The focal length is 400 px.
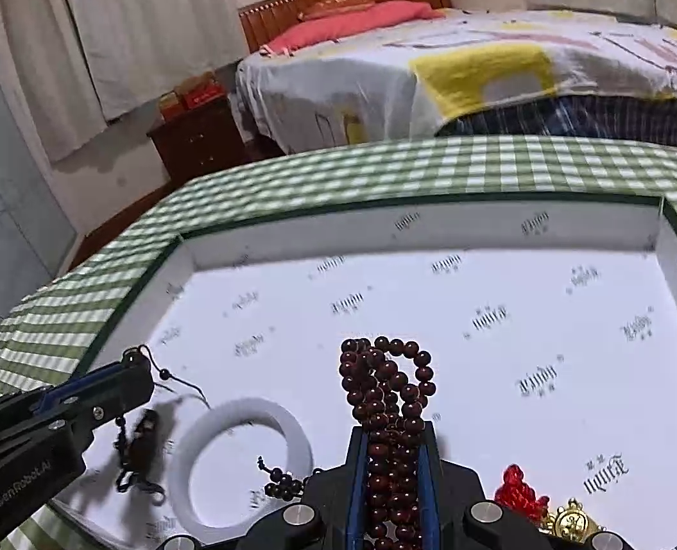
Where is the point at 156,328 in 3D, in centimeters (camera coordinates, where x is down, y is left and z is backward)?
(3.3, 13.2, -26.1)

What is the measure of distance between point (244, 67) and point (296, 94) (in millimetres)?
1216

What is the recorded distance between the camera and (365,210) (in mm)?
232

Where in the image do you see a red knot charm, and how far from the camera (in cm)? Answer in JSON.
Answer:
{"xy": [519, 488], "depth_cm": 9.7}

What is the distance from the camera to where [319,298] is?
225 millimetres

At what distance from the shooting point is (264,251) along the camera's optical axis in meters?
0.274

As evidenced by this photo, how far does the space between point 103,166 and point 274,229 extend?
2462mm

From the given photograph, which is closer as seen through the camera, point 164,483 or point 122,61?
point 164,483

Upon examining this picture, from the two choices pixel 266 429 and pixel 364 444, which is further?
pixel 266 429

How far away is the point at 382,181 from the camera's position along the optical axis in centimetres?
37.1

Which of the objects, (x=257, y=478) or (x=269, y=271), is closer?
(x=257, y=478)

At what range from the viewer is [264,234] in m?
0.267

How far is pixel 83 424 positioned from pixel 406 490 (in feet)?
0.430

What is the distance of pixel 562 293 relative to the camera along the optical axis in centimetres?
17.2

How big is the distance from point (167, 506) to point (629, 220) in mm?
278

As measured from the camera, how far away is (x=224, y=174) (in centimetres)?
56.3

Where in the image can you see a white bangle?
(239, 462)

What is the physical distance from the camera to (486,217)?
20.8 cm

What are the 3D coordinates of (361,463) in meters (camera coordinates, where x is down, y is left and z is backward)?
(0.048, -0.005, -0.093)
